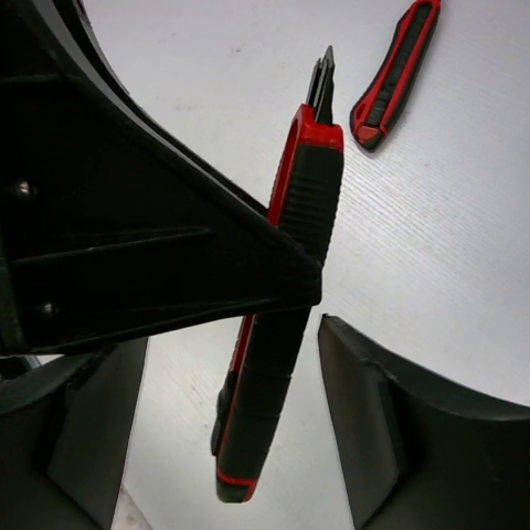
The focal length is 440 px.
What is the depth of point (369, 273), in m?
0.367
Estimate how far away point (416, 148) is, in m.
0.372
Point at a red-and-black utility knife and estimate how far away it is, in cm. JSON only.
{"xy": [374, 115], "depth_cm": 37.5}
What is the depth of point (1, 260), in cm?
9.3
